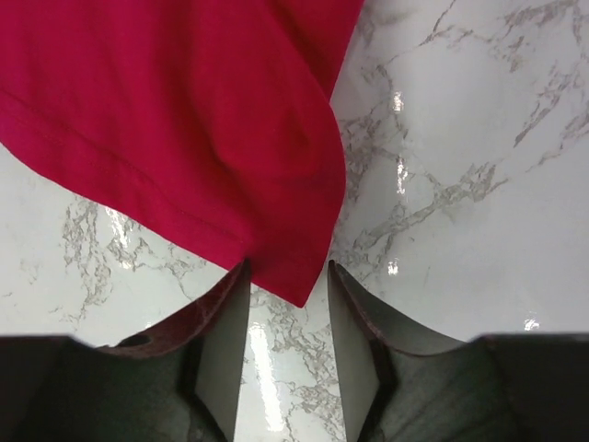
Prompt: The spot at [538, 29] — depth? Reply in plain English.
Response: The camera sees the spot at [538, 29] at a depth of 0.109 meters.

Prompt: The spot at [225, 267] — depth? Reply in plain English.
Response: The camera sees the spot at [225, 267] at a depth of 0.153 meters.

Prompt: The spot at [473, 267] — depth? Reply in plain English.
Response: The camera sees the spot at [473, 267] at a depth of 0.143 meters.

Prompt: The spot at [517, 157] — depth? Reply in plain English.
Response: The camera sees the spot at [517, 157] at a depth of 0.125 meters.

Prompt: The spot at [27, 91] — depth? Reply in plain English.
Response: The camera sees the spot at [27, 91] at a depth of 0.136 meters.

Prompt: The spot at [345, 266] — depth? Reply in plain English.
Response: The camera sees the spot at [345, 266] at a depth of 0.151 meters.

